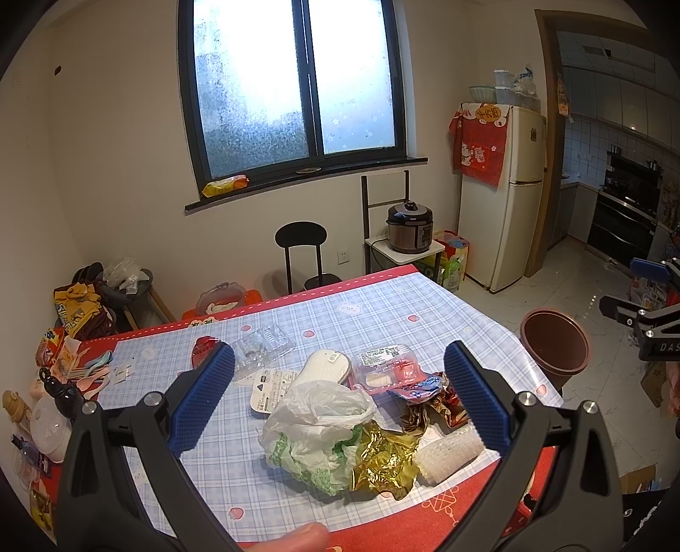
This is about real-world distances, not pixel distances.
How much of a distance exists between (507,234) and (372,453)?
1.674 m

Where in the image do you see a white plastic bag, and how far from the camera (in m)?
(319, 412), 0.317 m

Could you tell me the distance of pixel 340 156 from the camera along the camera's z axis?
156.4 centimetres

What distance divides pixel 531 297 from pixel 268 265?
196.7 cm

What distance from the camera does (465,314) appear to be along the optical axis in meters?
0.622

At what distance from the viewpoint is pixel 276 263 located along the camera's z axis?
1.586 meters

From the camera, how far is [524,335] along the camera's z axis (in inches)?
22.66

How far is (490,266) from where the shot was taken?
5.671ft

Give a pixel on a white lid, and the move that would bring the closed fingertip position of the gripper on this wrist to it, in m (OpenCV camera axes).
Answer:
(327, 365), offset (-0.028, 0.155, 0.381)

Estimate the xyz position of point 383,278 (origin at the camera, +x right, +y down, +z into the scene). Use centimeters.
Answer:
(13.2, 1.9, 82.8)

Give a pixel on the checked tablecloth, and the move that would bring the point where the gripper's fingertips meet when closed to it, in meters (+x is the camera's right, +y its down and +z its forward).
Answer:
(374,314), offset (0.088, 0.077, 0.559)

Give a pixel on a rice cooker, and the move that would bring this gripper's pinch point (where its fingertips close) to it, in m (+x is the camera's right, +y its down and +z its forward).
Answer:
[410,227], offset (0.390, -0.289, 1.303)

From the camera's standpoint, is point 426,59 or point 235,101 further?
point 426,59

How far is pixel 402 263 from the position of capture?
4.856 feet

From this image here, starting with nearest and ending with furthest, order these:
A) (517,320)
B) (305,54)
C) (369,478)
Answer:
(369,478), (305,54), (517,320)

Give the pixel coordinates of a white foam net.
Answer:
[451,452]

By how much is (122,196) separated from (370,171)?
1.500 meters

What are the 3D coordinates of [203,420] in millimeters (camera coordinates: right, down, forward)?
(-52, 55, 76)

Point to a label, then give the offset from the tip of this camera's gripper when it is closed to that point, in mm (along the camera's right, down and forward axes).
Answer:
[386,356], offset (87, 126, 352)

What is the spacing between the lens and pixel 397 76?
1439 mm

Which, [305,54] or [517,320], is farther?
[517,320]

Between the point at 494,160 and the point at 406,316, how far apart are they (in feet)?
4.540

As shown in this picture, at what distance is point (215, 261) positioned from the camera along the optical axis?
4.589ft
